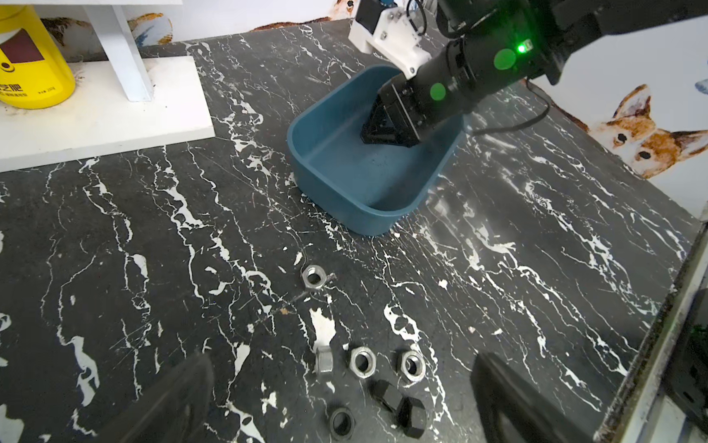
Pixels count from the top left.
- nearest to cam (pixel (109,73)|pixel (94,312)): pixel (94,312)
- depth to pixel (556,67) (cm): 21.7
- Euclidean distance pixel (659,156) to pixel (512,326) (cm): 49.1
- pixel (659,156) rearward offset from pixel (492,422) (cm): 43.6
